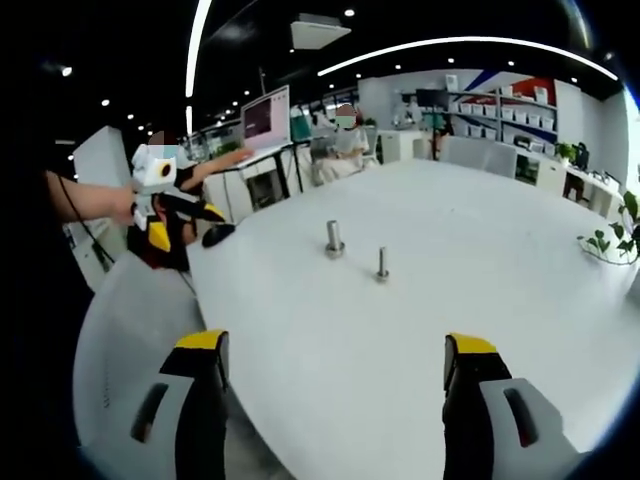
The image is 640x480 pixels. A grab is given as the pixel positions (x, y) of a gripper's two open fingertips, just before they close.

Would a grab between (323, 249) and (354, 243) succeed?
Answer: No

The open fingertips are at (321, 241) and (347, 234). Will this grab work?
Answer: Yes

